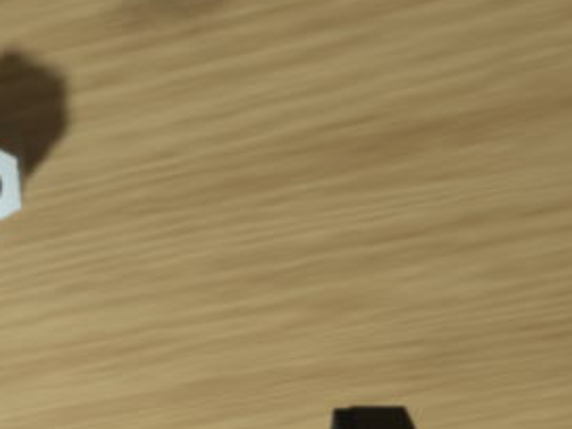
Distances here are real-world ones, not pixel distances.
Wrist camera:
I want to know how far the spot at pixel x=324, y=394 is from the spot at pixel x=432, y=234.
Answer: 0.052 m
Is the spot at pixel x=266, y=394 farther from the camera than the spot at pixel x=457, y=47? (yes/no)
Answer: yes
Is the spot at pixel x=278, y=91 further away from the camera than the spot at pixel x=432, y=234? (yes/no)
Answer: no
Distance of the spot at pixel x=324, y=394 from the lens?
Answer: 0.202 m
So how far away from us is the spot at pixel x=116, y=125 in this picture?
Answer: 0.152 m
